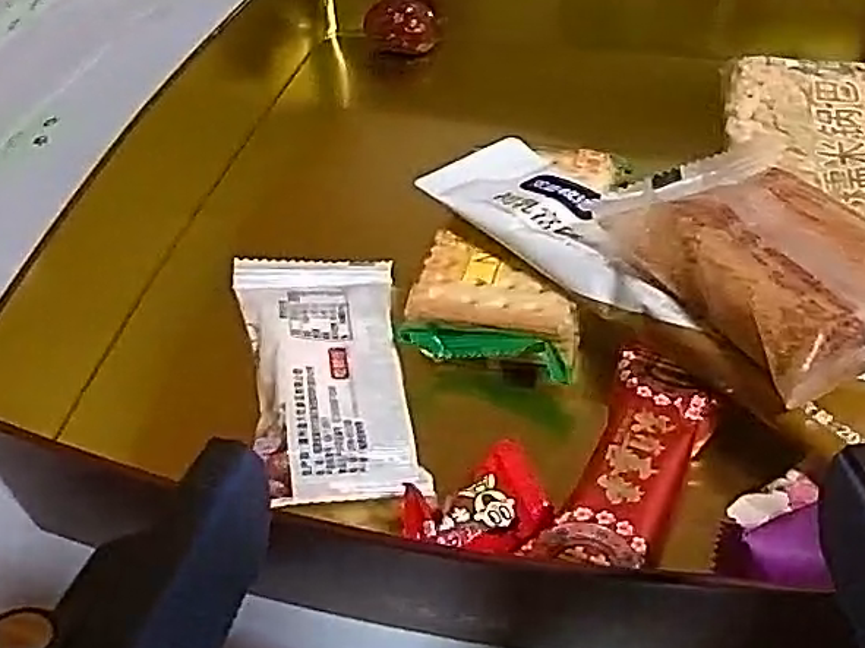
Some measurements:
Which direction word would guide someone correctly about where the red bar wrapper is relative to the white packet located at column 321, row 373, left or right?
right
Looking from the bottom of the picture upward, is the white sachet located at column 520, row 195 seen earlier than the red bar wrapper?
no
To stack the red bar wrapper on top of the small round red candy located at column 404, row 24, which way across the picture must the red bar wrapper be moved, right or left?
left
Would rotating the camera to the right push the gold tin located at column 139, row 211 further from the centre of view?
yes
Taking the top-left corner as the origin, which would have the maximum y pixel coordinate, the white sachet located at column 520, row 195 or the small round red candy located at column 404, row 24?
the white sachet
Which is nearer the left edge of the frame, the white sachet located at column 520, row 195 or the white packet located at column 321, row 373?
the white packet
